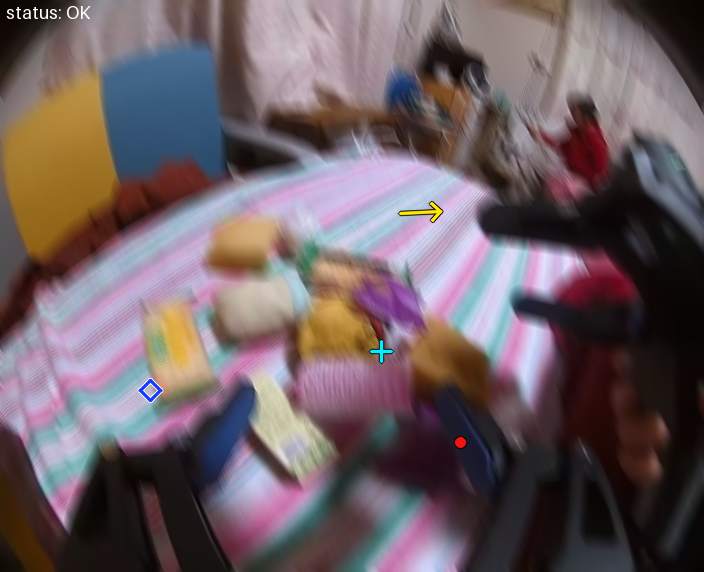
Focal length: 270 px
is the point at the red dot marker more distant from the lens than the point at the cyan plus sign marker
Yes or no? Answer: no
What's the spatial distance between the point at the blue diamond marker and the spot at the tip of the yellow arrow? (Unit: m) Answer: 0.443
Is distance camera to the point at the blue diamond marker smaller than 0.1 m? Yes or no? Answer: no
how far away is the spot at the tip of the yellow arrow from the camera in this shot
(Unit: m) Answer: 0.398
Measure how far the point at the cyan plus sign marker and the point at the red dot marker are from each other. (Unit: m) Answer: 0.093
